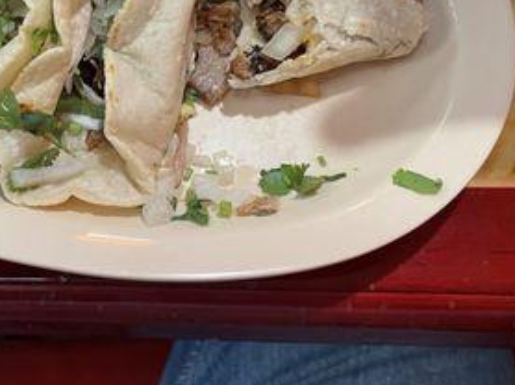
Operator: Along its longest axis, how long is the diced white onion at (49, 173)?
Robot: Approx. 2.7 cm.
